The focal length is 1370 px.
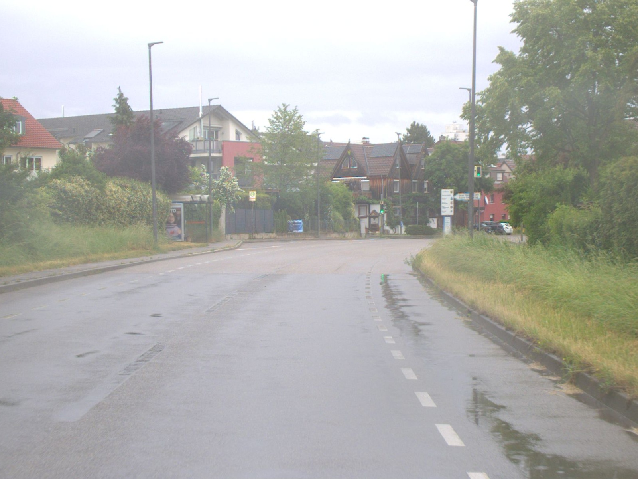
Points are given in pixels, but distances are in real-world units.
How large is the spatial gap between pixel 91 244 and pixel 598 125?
20.9m

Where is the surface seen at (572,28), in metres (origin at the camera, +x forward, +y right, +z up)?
(54.79, 10.13, 8.38)

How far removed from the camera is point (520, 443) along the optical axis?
9.41 meters

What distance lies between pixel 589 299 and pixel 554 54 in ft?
119

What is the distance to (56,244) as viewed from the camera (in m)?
41.5

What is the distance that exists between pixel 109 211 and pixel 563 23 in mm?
20480

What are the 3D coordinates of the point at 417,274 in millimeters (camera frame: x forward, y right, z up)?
(39129, 2817, -994)

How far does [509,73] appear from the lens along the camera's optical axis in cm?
5261

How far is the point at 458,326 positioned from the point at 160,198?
1889 inches

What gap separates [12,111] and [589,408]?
34663 mm

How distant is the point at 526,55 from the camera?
52.0 metres

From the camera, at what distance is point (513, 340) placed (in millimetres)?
17462

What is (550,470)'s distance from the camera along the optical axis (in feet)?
27.5

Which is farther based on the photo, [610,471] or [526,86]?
[526,86]

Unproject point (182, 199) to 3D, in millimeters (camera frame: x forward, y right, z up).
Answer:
(71462, -7138, 2062)

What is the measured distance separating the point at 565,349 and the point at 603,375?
6.65 ft

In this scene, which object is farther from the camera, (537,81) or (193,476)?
(537,81)

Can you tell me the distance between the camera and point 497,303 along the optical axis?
21.0m

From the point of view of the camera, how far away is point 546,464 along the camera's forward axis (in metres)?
8.76

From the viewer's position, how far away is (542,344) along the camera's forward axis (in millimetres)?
15570

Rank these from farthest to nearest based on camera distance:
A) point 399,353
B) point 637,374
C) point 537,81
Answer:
point 537,81, point 399,353, point 637,374

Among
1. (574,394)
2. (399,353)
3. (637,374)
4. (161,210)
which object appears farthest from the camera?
(161,210)
